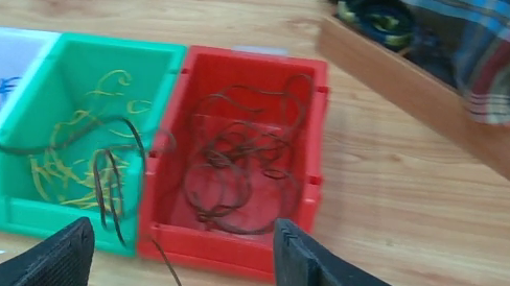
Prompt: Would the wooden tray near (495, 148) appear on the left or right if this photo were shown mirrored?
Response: left

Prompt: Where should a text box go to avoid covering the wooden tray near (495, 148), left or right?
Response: left

